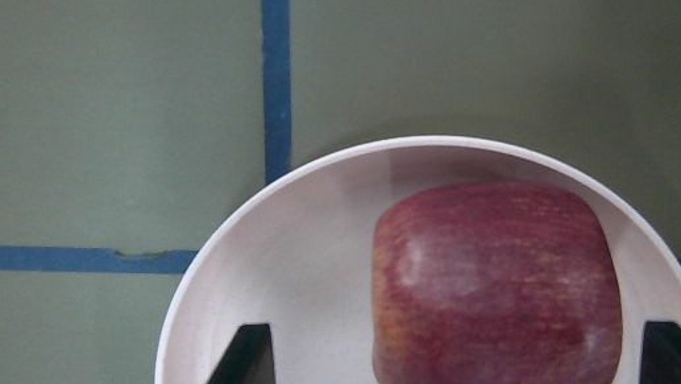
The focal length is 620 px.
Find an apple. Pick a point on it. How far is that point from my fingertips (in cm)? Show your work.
Where the fingertips would meet: pixel (455, 342), depth ≈ 15.9 cm
Apple: pixel (498, 317), depth ≈ 15.3 cm
Forward = object depth − fingertip depth = 15.3 − 15.9 = -0.6 cm
Right of the fingertips ≈ 1.0 cm
Down from the fingertips ≈ -0.8 cm
Distance = √(forward² + right² + down²) = √((-0.6)² + 1.0² + (-0.8)²) = 1.4 cm
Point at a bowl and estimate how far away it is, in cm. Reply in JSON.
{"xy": [287, 261], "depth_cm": 22.3}
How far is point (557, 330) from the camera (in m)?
0.15
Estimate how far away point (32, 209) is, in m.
0.23
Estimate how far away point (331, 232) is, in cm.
22.1
